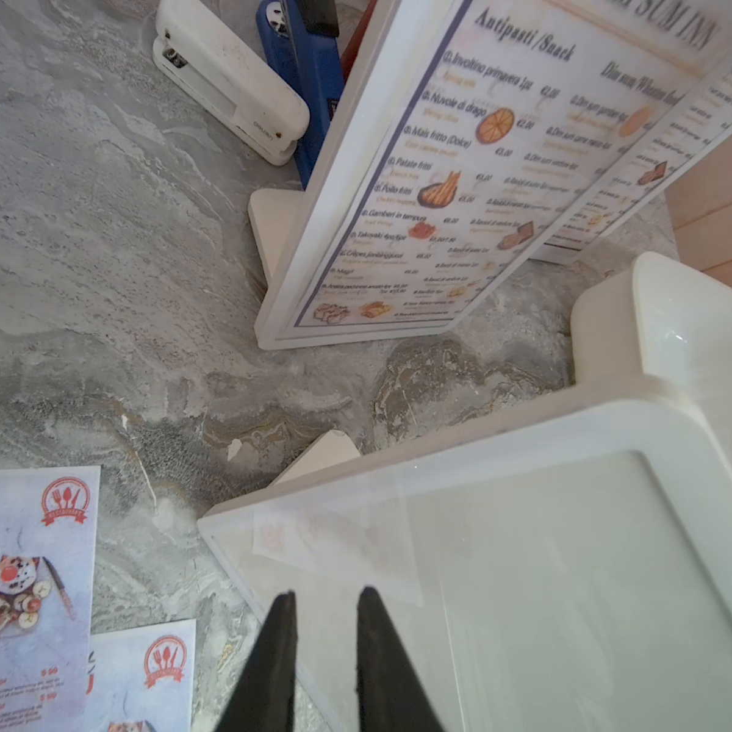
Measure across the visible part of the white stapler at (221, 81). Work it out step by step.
Actual size: about 4.6 cm
Endpoints: (200, 105), (252, 50)
Size in pixels = sqrt((252 - 200)^2 + (105 - 50)^2) = 76 px
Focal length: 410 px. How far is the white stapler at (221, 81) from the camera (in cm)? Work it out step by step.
Depth = focal length * actual size / size in pixels = 410 * 4.6 / 76 = 24.8 cm
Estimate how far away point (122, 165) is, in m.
0.248
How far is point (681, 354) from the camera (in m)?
0.475
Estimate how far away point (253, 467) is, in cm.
24.7
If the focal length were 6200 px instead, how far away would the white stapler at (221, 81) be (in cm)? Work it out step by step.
Depth = focal length * actual size / size in pixels = 6200 * 4.6 / 76 = 375.3 cm
